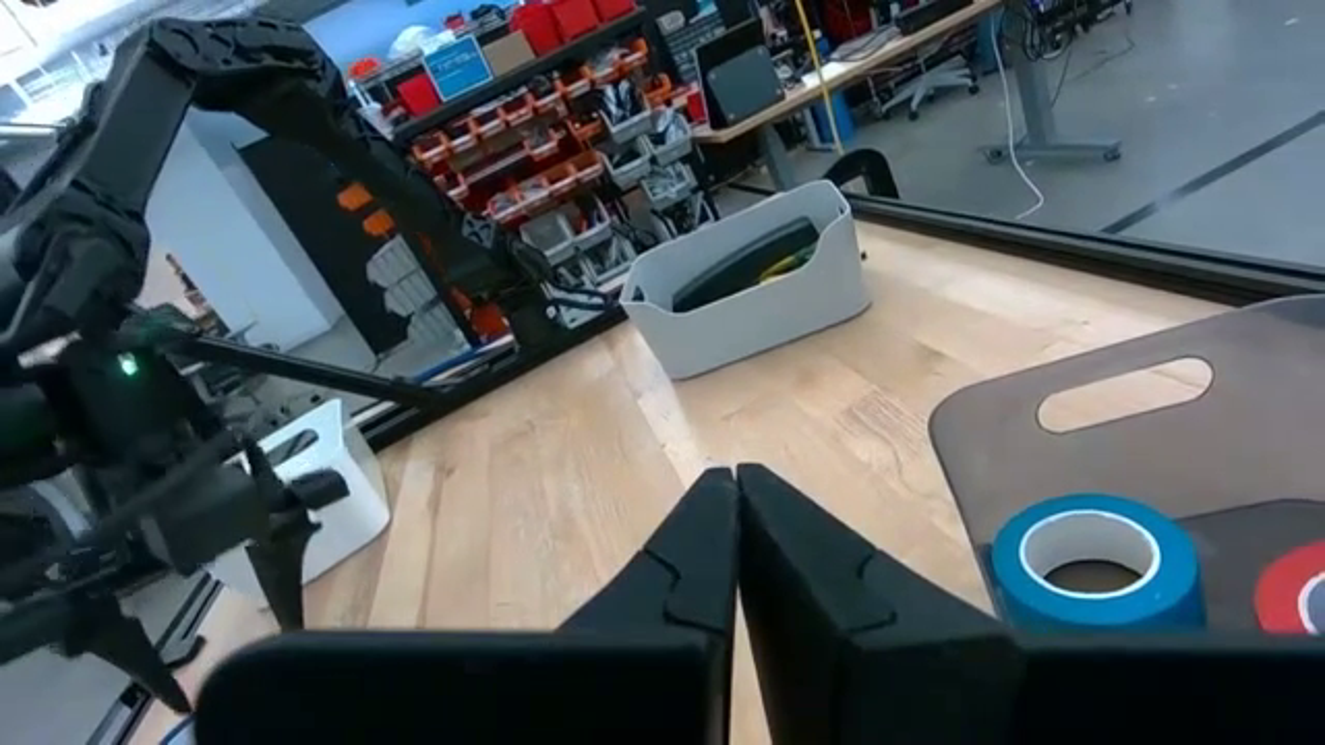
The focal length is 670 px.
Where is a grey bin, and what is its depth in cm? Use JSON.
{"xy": [707, 338], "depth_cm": 53.6}
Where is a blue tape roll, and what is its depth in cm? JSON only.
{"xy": [1083, 526], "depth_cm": 24.3}
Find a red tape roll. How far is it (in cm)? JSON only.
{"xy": [1290, 586], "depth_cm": 19.6}
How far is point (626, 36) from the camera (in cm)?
220.5
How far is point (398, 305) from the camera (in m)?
2.85
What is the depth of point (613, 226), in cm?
237.7
